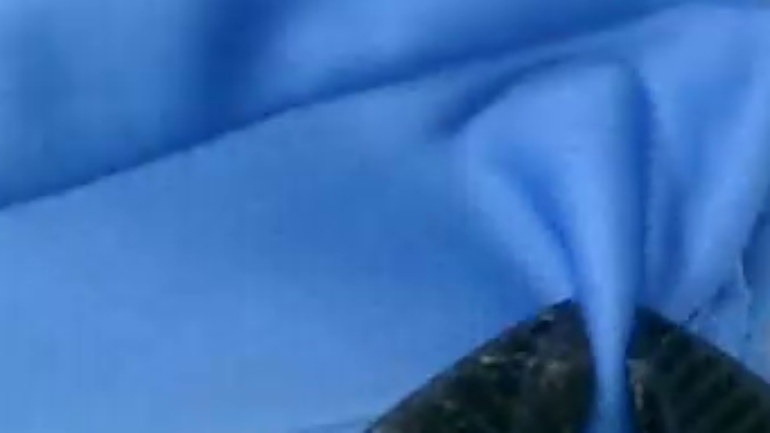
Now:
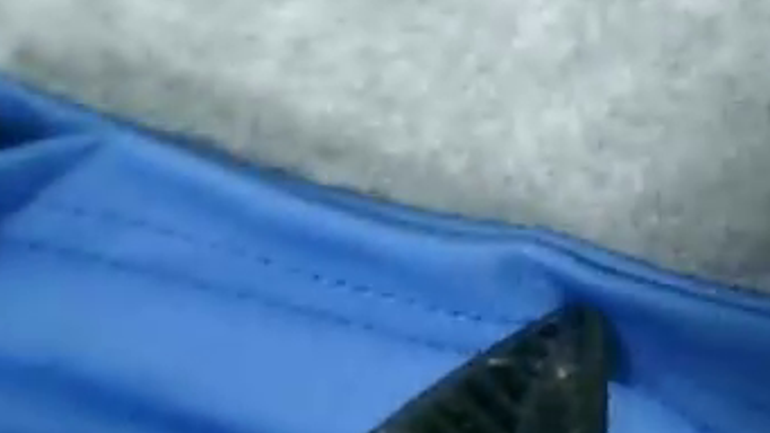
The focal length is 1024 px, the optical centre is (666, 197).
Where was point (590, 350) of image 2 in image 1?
on the gripper
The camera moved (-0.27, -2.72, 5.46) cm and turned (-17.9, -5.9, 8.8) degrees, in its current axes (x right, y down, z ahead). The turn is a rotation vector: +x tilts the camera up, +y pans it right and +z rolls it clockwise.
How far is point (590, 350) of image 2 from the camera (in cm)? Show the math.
Match in image 1: it moves with the camera, so can't triangulate
Estimated depth ≈ 12.0 cm
